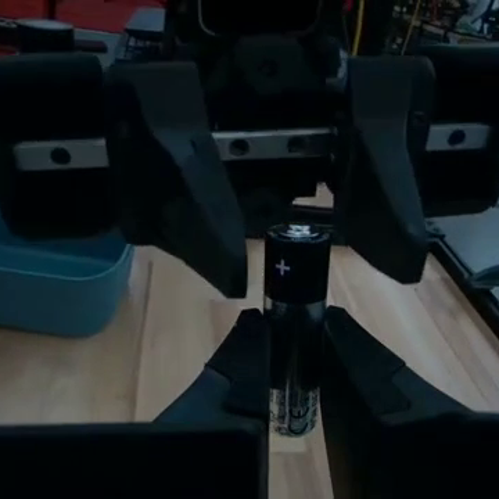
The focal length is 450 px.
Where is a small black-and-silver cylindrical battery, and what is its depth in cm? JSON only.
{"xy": [297, 241], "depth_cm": 9.3}
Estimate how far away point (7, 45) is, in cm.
211.3
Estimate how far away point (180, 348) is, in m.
0.42
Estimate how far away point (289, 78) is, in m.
0.16
